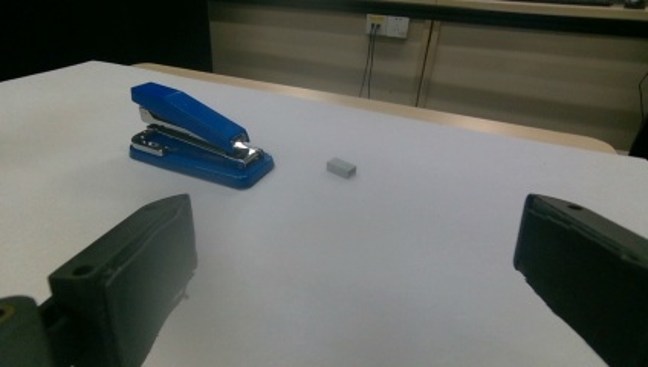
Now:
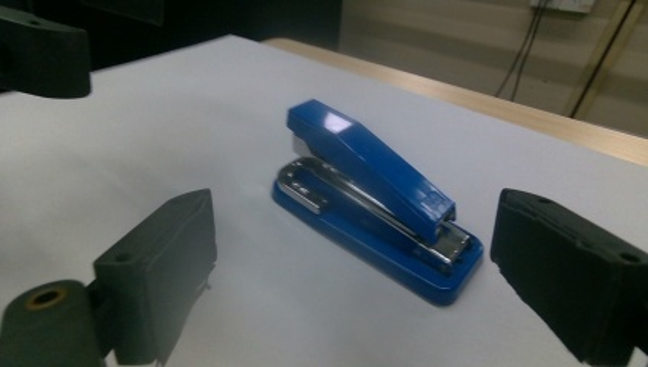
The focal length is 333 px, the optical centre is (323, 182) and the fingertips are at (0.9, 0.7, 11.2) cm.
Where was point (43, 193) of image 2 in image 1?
out of view
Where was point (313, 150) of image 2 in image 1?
[153, 114]
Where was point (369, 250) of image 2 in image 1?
[197, 169]
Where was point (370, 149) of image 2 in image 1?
[189, 104]
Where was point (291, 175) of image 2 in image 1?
[143, 137]
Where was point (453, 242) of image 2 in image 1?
[248, 153]
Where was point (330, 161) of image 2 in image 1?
[164, 118]
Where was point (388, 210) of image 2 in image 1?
[206, 140]
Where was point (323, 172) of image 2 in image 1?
[163, 129]
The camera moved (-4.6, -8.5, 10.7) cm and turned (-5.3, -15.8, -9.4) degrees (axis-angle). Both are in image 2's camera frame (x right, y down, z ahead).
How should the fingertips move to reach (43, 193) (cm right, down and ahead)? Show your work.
In image 1: out of view, so can't triangulate
Depth ≈ 23.3 cm
Right of the camera ≈ -19.8 cm
Down from the camera ≈ 0.7 cm
Offset = (right, down, depth) - fingertips = (-19.8, 0.7, 23.3) - (0.9, 0.7, 11.2) = (-20.7, 0.0, 12.1) cm
Between the fingers? no
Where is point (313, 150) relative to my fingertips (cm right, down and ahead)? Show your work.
In image 1: (153, 114)
Lens distortion: small
Corrected for the turn = (153, 114) rotated by (5.3, 15.8, 9.4) degrees = (268, 71)
Parallax in y = 71 - 150 = -79 px
Pixels from centre = 71 - 182 = -111 px
Depth = (focal length · move down - pixels from centre · move ahead) / parallax = (333 · (-8.5) - (-111) · 10.7) / (-79) = (-2830.5 - (-1187.7)) / (-79) = -1642.8 / (-79) = 20.8 cm
Right of the camera = (x - centre x) · depth / focal length = (313 - 323) · 20.8 / 333 = -0.6 cm
Down from the camera = (y - centre y) · depth / focal length = (150 - 182) · 20.8 / 333 = -2.0 cm
Offset = (right, down, depth) - fingertips = (-0.6, -2.0, 20.8) - (0.9, 0.7, 11.2) = (-1.5, -2.7, 9.6) cm
Between the fingers? no
